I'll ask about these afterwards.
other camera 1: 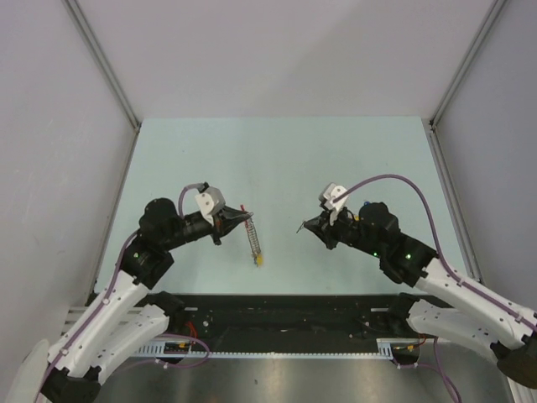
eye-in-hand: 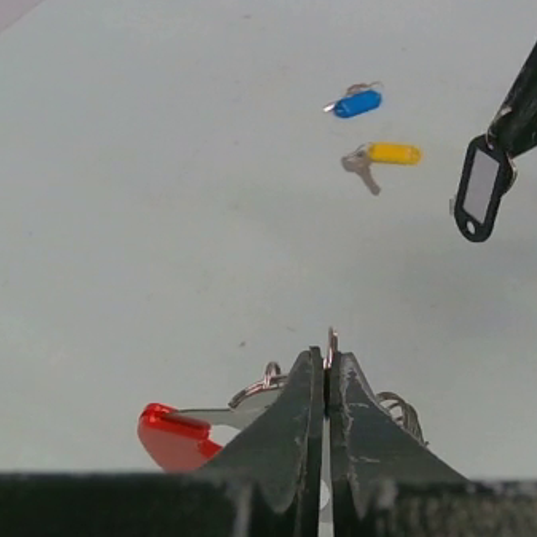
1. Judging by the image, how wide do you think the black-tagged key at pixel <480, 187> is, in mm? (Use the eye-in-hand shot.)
19mm.
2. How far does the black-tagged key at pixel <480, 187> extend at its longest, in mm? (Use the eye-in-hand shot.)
40mm.
